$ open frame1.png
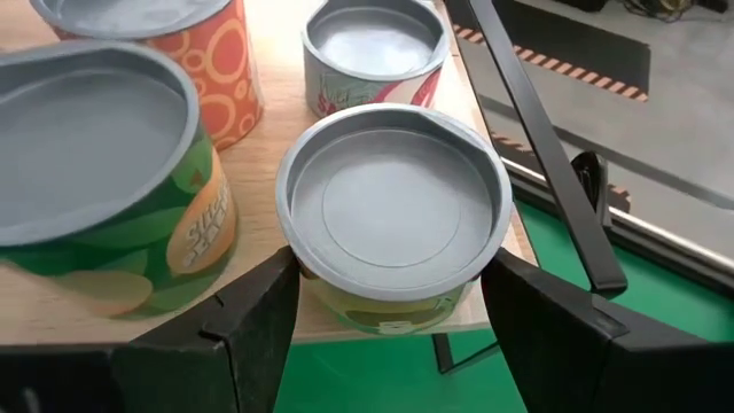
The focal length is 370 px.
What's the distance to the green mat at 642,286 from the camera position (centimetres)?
approximately 30.1 cm

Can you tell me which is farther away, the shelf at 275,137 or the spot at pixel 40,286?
the shelf at 275,137

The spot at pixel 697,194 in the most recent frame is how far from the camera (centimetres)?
approximately 136.9 cm

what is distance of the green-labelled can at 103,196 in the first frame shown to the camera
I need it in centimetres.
approximately 8.9 cm

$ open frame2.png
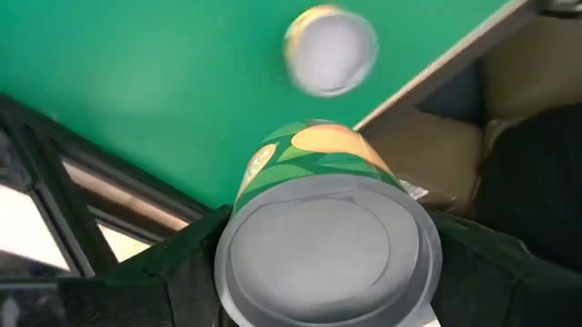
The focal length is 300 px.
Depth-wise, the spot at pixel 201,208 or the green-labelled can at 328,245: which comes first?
the green-labelled can at 328,245

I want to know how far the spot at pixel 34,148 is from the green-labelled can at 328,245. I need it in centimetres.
approximately 26.0 cm

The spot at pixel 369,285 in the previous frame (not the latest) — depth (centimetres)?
approximately 9.3 cm

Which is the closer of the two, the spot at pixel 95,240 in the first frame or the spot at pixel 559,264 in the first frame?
the spot at pixel 95,240 in the first frame

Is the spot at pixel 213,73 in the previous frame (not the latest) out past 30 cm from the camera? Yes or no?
no

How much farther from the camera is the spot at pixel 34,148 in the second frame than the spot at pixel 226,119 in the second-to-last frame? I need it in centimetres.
6.7 cm

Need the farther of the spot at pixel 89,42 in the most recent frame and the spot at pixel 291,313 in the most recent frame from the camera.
the spot at pixel 89,42 in the most recent frame

